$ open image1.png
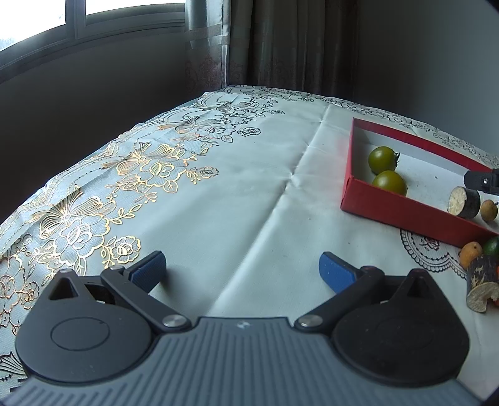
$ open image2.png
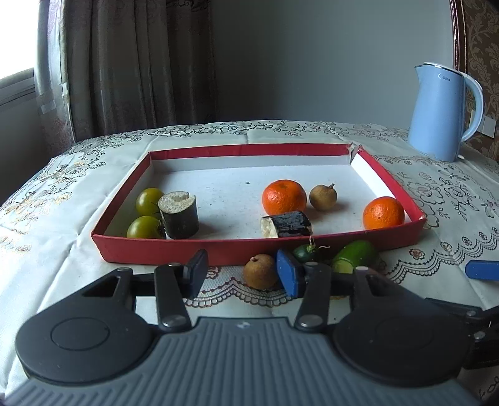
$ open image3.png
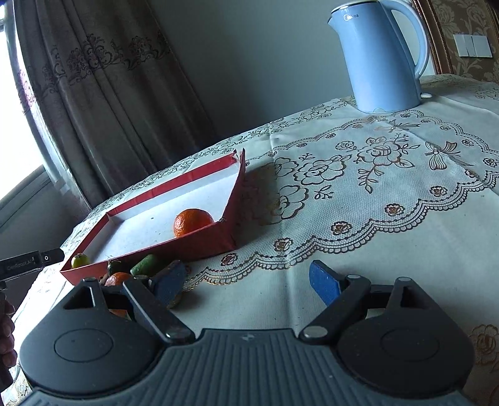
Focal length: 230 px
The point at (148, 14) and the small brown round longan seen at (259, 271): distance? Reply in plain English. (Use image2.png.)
roughly 936 mm

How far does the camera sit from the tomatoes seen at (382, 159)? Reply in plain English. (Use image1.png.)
Close to 217 mm.

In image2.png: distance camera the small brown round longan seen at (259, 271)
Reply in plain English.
Roughly 154 mm from the viewpoint.

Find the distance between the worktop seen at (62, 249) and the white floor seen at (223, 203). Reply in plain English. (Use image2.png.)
Approximately 192 mm.

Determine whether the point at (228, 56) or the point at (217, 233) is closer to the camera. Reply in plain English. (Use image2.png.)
It looks like the point at (217, 233) is nearer.

